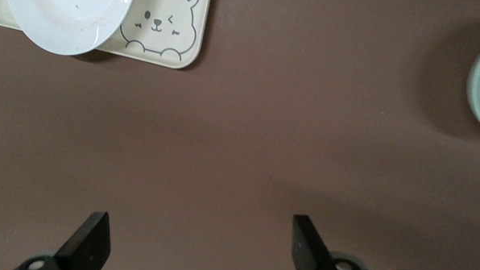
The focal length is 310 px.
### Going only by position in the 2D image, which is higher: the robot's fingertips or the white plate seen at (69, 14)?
the white plate seen at (69, 14)

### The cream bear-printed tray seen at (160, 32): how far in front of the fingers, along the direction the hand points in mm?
269

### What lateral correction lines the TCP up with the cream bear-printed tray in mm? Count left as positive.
+71

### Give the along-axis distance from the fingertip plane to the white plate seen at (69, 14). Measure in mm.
305

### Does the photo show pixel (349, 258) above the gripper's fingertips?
no

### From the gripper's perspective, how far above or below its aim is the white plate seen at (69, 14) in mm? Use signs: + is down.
-162

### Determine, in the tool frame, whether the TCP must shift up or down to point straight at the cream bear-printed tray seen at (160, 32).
up

